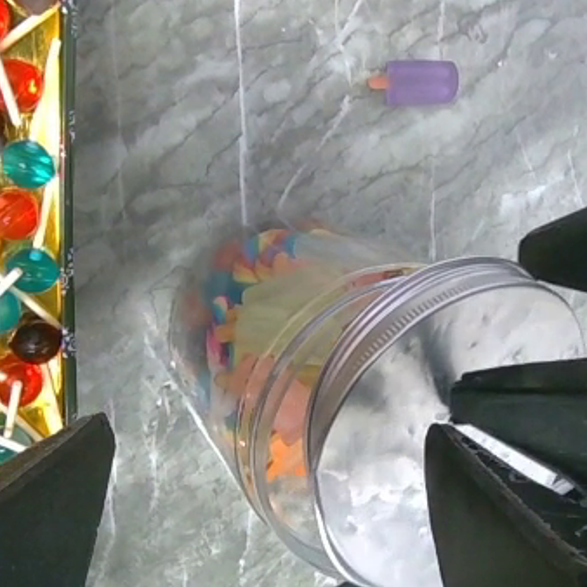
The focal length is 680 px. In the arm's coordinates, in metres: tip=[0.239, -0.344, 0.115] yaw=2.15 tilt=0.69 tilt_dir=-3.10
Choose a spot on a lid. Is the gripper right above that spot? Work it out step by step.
Lid: at (462, 315)
Where the gripper would land: (236, 403)
Error right in the image ≈ 0.044 m
Error up in the image ≈ 0.025 m
Image right, in the arm's axes = (cos(yaw), sin(yaw)) = (cos(2.15), sin(2.15)) = (-0.547, 0.837)
Image up, in the arm's axes = (-sin(yaw), cos(yaw)) = (-0.837, -0.547)
Move = error right * image right + error up * image up = 0.044 * (-0.547, 0.837) + 0.025 * (-0.837, -0.547) = (-0.045, 0.023) m
Target = tip + move = (0.239, -0.344) + (-0.045, 0.023) = (0.194, -0.321) m
Distance to move = sqrt((-0.045)^2 + 0.023^2) = 0.051 m
Lined up (within 0.02 m)? 0.051 >= 0.02, so no
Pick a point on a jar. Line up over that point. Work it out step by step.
Jar: at (323, 346)
Where the gripper would land: (236, 403)
Error right in the image ≈ 0.015 m
Error up in the image ≈ 0.018 m
Image right, in the arm's axes = (cos(yaw), sin(yaw)) = (cos(2.15), sin(2.15)) = (-0.547, 0.837)
Image up, in the arm's axes = (-sin(yaw), cos(yaw)) = (-0.837, -0.547)
Move = error right * image right + error up * image up = 0.015 * (-0.547, 0.837) + 0.018 * (-0.837, -0.547) = (-0.023, 0.003) m
Target = tip + move = (0.239, -0.344) + (-0.023, 0.003) = (0.216, -0.341) m
Distance to move = sqrt((-0.023)^2 + 0.003^2) = 0.023 m
Lined up to begin with (within 0.02 m)? 0.023 >= 0.02, so no
